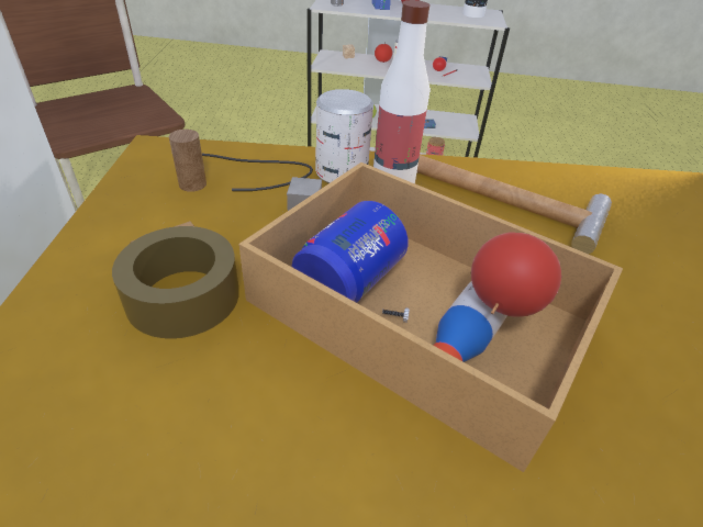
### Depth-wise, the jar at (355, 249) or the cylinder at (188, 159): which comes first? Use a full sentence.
Of the jar at (355, 249) and the cylinder at (188, 159), nearest the camera position is the jar.

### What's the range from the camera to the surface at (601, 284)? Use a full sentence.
The surface at (601, 284) has a depth from the camera of 0.473 meters.

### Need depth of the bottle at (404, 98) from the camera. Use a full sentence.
As far as I can tell, the bottle at (404, 98) is 0.576 meters from the camera.

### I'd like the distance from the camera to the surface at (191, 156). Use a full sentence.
The depth of the surface at (191, 156) is 0.616 meters.

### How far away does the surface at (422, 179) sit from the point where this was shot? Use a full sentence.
The depth at the surface at (422, 179) is 0.702 meters.

